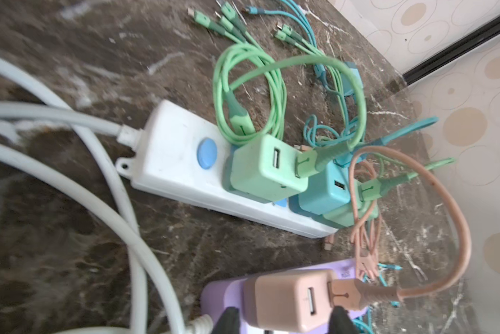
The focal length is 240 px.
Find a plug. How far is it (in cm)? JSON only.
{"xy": [287, 299], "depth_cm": 12.5}
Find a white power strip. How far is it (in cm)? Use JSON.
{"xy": [165, 171], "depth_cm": 14.2}
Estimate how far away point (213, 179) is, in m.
0.16
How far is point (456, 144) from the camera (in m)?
0.70
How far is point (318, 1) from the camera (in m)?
0.45
